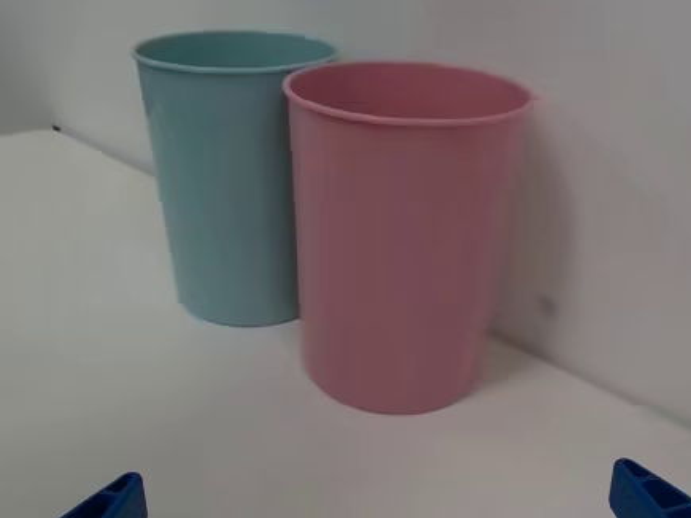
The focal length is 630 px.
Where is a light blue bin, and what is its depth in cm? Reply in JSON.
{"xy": [232, 175], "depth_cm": 47.5}
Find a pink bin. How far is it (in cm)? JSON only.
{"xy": [404, 239], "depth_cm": 38.6}
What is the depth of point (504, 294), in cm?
53.5
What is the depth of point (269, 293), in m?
0.54
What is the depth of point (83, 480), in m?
0.40
